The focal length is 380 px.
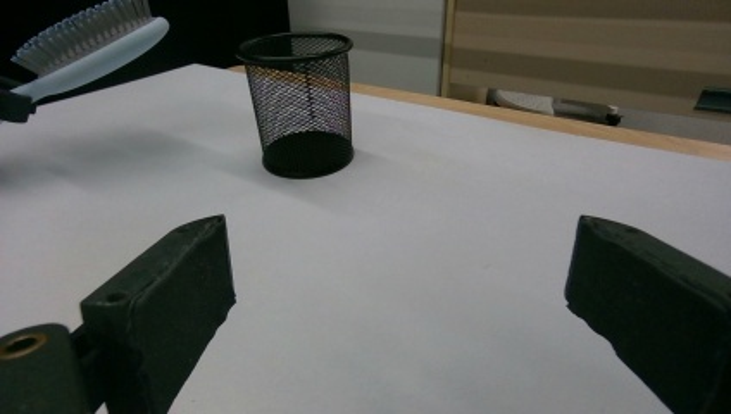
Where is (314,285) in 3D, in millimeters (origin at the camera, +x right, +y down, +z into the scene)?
(-28, 45, 212)

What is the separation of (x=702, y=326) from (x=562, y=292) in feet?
0.495

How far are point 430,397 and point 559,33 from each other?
135.4 centimetres

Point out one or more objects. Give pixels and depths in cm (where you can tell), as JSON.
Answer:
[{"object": "black mesh cup", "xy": [299, 102]}, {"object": "hairbrush", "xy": [92, 43], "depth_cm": 29.6}]

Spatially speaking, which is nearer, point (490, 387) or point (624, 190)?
point (490, 387)

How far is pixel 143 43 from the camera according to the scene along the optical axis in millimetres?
308

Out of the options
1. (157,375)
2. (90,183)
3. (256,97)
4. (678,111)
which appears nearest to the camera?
(157,375)

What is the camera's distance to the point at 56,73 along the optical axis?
0.289m

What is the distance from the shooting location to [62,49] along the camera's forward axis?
29.1 centimetres

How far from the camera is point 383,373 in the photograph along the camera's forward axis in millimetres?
167

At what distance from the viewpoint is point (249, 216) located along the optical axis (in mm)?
270

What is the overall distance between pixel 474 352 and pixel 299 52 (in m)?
0.276

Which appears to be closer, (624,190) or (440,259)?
(440,259)

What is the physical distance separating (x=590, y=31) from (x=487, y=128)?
105.7 centimetres

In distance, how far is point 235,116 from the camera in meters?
0.436

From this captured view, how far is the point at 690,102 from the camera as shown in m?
1.104

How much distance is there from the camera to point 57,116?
460mm

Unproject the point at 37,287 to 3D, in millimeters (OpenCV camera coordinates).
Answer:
(-191, 47, 217)
